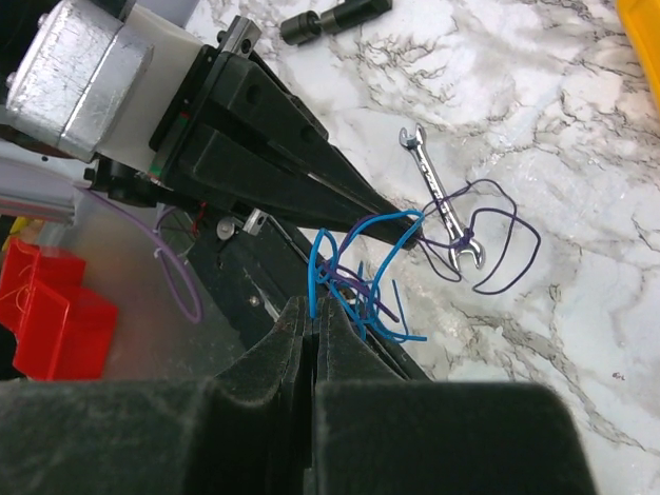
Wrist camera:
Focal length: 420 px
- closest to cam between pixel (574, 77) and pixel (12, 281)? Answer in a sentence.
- Pixel (574, 77) is closest.
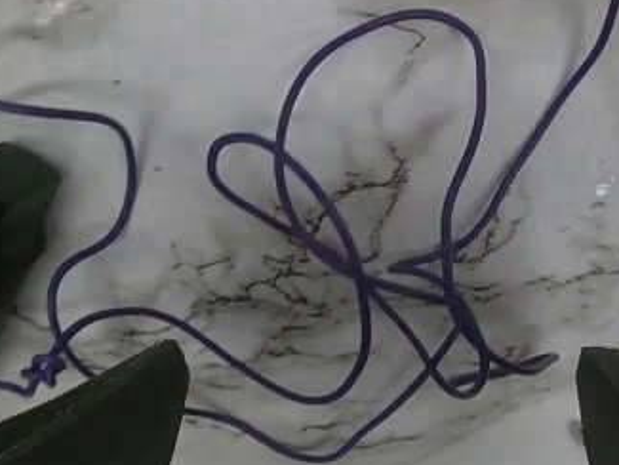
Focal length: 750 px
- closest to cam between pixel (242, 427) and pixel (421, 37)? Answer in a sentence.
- Pixel (421, 37) is closest.
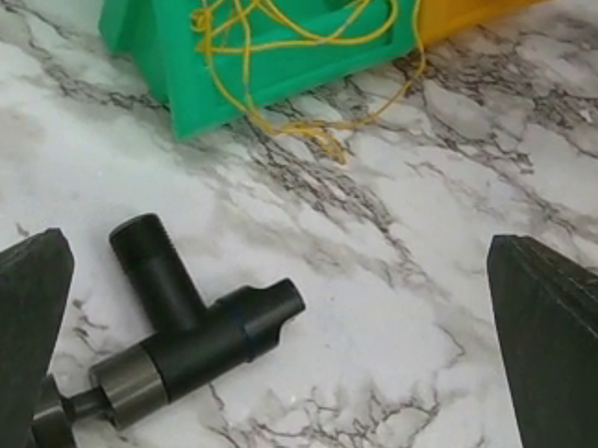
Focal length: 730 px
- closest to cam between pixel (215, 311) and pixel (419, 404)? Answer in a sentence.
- Pixel (215, 311) is closest.
